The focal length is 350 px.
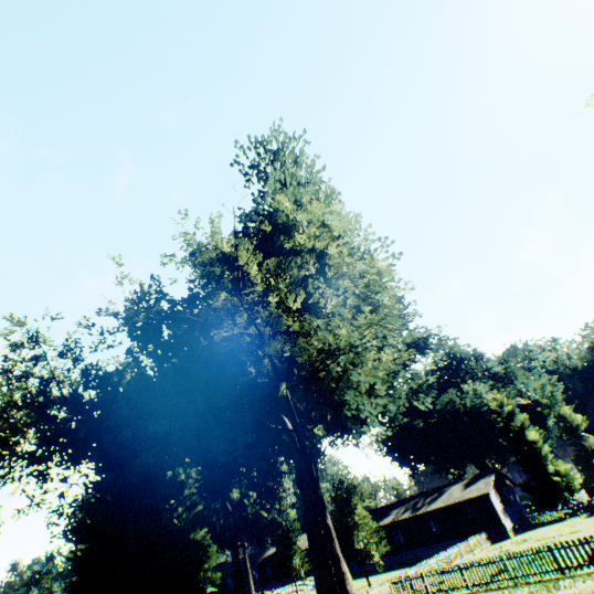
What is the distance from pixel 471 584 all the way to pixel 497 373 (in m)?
48.4

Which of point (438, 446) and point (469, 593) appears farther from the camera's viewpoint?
point (438, 446)

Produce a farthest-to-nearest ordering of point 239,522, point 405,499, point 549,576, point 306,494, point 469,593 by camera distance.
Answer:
point 239,522 > point 405,499 > point 306,494 > point 469,593 > point 549,576

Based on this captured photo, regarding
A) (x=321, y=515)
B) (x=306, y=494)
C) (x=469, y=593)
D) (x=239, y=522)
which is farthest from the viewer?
(x=239, y=522)

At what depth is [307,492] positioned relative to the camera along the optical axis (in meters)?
30.5

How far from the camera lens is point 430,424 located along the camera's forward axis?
54703 millimetres

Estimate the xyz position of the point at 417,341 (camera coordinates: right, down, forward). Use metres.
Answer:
(14.87, 5.66, 43.51)

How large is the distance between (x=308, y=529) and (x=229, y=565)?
2177 inches

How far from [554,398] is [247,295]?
53.5 meters

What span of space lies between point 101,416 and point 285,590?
3532cm

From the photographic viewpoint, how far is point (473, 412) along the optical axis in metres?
51.6

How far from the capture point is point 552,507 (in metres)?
40.3

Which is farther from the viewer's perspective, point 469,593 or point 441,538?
point 441,538

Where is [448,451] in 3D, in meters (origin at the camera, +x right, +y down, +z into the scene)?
(23.83, 24.36, 54.70)

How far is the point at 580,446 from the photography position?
69232 mm

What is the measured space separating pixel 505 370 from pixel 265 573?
55.5 meters

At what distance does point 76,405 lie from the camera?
61.7 feet

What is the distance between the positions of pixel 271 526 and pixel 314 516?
3799 centimetres

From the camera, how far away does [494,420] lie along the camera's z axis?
172 feet

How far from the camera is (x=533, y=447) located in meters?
44.5

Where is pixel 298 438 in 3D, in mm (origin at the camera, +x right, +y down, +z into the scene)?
(81, 7157, 17352)

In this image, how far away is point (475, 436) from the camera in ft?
179
